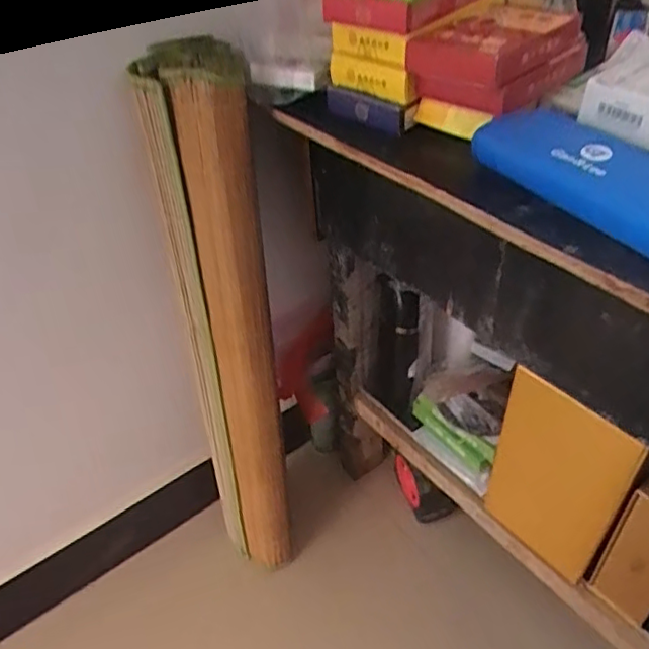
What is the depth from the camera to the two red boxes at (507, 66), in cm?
54.8
